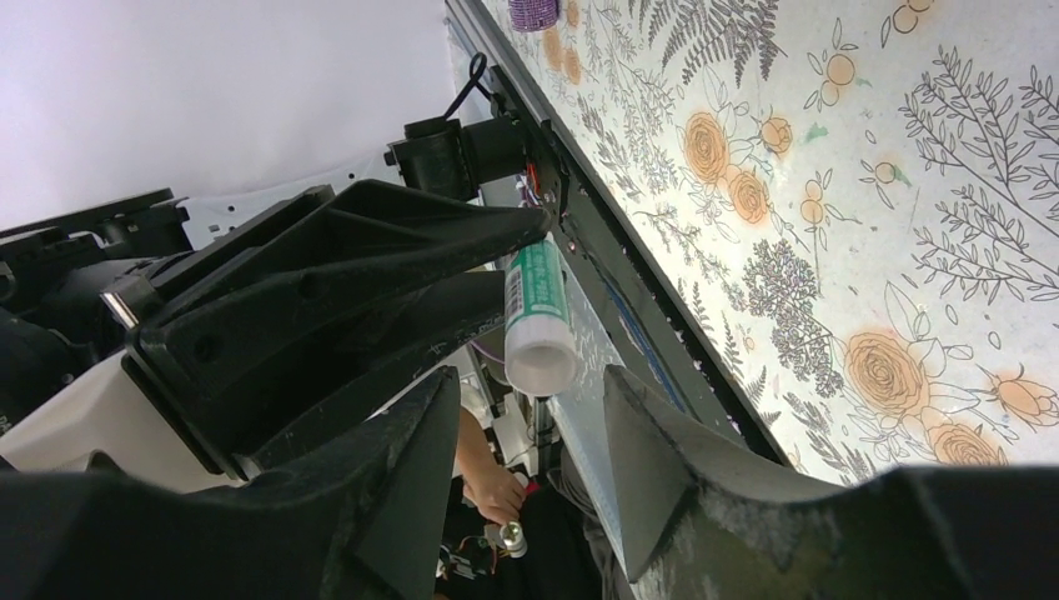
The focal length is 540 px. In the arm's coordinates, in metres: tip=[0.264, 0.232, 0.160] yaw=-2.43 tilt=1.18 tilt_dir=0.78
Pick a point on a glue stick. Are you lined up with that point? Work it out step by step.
Glue stick: at (538, 336)
Going straight down, the gripper lands at: (531, 372)
Offset right in the image: about -0.003 m
Offset up in the image: about 0.010 m
Image right, in the arm's axes = (cos(yaw), sin(yaw)) = (cos(-2.43), sin(-2.43)) = (-0.757, -0.653)
Image up, in the arm's axes = (-sin(yaw), cos(yaw)) = (0.653, -0.757)
Move = offset right * image right + offset up * image up = -0.003 * (-0.757, -0.653) + 0.010 * (0.653, -0.757) = (0.009, -0.006) m
Goal = tip + move = (0.264, 0.232) + (0.009, -0.006) = (0.273, 0.226) m
Length of the move = sqrt(0.009^2 + (-0.006)^2) = 0.011 m
Lined up (within 0.02 m)? 0.011 < 0.02, so yes
